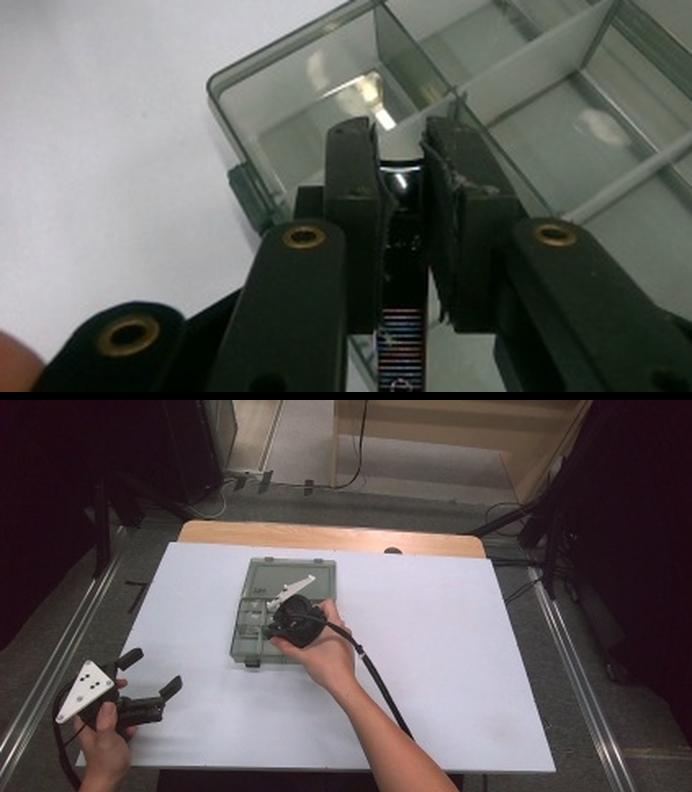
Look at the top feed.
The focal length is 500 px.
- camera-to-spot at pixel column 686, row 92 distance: 6.0 inches
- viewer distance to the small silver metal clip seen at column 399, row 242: 3.8 inches
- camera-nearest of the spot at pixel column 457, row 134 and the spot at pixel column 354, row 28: the spot at pixel column 457, row 134
